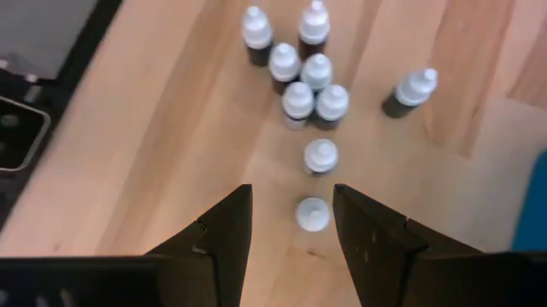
How far forward of the tool tip is the small white-capped bottle near (257, 26), along the tool axis?
Answer: 7.9 cm
how much do we shift the wrist sideways to center the fingers on the small white-capped bottle near (257, 26)
Answer: left by 1.9 cm
To point directly at the small white-capped bottle near (257, 26), which way does the arm need to shift in the wrist camera view, upward or downward?
Answer: up
